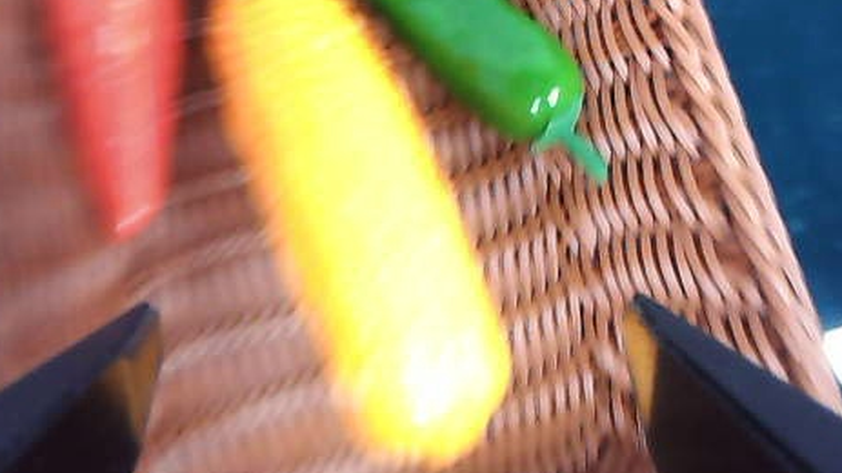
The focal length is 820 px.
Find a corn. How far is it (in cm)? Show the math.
Location: (351, 190)
Edges: (274, 236), (439, 170)
Size in the image = √((439 − 274)² + (236 − 170)²) = 178 px
Real size ≈ 4.6 cm
Distance = focal length × real size / size in the image = 820 × 4.6 / 178 = 21.2 cm
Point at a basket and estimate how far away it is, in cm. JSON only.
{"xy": [250, 468], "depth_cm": 23.0}
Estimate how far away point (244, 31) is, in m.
0.217
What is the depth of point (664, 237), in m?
0.229
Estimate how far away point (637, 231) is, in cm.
23.5
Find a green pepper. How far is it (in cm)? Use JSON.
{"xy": [510, 68], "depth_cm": 22.7}
